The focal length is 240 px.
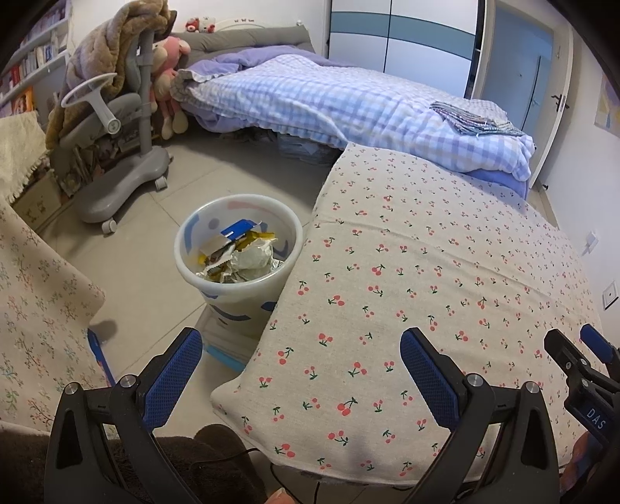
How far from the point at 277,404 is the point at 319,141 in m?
0.743

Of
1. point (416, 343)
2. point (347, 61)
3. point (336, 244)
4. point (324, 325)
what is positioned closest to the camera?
point (416, 343)

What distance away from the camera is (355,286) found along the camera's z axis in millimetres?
257

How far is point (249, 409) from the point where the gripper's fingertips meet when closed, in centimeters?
11.3

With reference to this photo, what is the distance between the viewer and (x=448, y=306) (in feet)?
0.785

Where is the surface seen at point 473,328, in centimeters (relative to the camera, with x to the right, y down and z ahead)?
(19.9, 7.8, 21.9)

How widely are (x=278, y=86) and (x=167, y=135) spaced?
3.153ft

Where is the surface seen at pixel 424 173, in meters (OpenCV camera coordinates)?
(0.254, -0.187, 0.432)

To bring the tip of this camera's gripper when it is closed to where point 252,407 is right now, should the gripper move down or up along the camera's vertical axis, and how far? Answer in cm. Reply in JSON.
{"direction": "down", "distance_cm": 9.1}

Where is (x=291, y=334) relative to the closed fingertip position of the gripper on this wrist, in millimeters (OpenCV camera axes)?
(-11, 35, 92)

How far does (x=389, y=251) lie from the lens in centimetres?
29.0

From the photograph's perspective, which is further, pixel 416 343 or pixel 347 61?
pixel 347 61

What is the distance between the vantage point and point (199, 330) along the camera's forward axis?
410 millimetres

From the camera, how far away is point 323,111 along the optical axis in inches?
24.41

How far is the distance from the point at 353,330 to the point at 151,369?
0.189 metres

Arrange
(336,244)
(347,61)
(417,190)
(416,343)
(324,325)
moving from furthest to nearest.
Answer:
(347,61) > (417,190) > (336,244) > (324,325) > (416,343)

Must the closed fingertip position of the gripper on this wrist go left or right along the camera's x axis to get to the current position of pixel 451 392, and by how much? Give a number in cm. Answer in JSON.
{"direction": "right", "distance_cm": 5.0}

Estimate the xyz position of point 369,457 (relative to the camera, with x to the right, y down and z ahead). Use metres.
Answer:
(0.055, 0.163, 0.144)

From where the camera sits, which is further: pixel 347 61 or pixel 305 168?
pixel 347 61

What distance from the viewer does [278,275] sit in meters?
0.281

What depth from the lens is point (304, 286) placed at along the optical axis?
261 mm

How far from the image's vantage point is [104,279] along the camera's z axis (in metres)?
0.599

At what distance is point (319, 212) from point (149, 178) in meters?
0.962

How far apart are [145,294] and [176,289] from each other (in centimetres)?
10.8

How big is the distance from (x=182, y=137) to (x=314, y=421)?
1.757 m

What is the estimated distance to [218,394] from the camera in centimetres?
19.2

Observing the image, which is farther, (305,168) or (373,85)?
(305,168)
